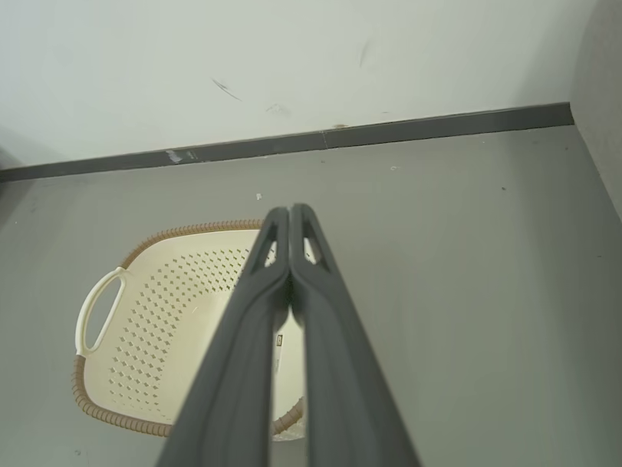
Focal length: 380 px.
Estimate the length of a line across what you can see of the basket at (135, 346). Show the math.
Real size ≈ 22.9 cm
Opposite edges: (103, 421), (188, 226)
Size in pixels = √((188 - 103)² + (421 - 226)²) = 213 px
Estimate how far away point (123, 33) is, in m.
0.613
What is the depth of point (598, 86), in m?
0.381
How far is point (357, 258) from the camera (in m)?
0.555
